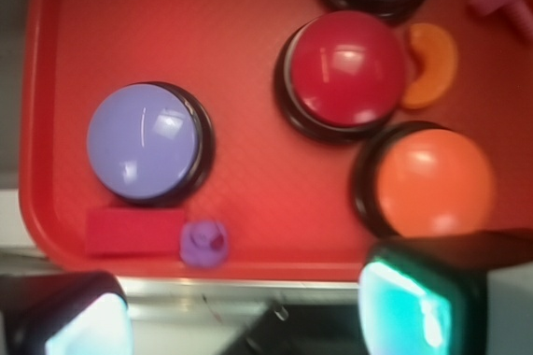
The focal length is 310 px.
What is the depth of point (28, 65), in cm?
20.8
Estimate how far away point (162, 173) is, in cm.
18.3
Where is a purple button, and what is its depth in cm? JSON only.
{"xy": [142, 141], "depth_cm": 18.2}
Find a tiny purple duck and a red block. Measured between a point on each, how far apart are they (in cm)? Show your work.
Tiny purple duck: at (204, 244), depth ~ 18.7 cm
Red block: at (136, 230), depth ~ 19.4 cm
Offset in the image plane ~ 4.5 cm
Depth offset = 19.4 - 18.7 = 0.7 cm
Distance = sqrt(offset in the image plane**2 + depth offset**2) = sqrt(4.5**2 + 0.7**2) = 4.6 cm
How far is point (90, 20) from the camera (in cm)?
22.5
